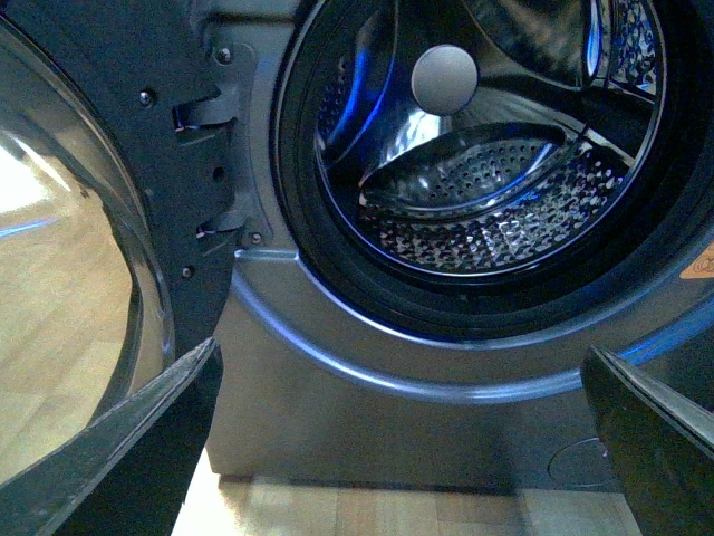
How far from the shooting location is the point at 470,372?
49.6 cm

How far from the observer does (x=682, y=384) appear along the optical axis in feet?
1.60

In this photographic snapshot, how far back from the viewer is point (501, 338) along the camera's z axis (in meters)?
0.48

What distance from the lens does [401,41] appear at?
2.315 feet

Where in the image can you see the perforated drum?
[479,211]

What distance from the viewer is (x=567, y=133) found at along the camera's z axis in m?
0.74

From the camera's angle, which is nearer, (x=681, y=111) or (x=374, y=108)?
(x=681, y=111)

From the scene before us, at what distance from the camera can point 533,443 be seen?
1.826ft

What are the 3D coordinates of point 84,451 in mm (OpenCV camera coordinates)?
(-41, 26, 66)

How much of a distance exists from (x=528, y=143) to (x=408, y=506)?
0.61 m

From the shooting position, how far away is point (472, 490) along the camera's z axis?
0.64 metres

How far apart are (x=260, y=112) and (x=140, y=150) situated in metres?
0.11

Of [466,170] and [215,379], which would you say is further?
[466,170]

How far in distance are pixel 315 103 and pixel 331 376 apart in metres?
0.29

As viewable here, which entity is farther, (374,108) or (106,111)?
(374,108)

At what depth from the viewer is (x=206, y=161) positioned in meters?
0.32

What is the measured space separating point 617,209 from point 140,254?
1.465 ft

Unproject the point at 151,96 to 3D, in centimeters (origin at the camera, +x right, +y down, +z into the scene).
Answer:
(-12.1, -10.5, 26.1)
